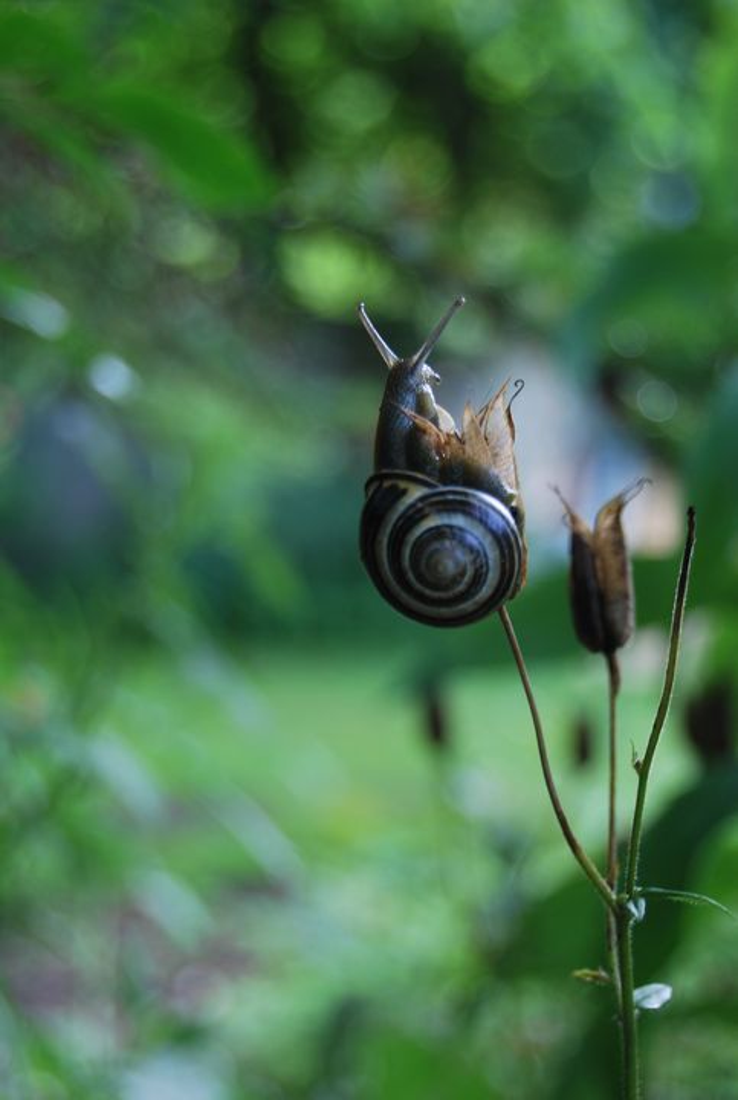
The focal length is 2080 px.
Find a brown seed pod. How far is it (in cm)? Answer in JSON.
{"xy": [602, 575], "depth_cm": 27.4}
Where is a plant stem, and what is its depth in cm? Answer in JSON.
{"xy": [662, 706], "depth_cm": 23.8}
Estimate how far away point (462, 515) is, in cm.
24.1
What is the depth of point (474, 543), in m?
0.24
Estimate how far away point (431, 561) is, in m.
0.24
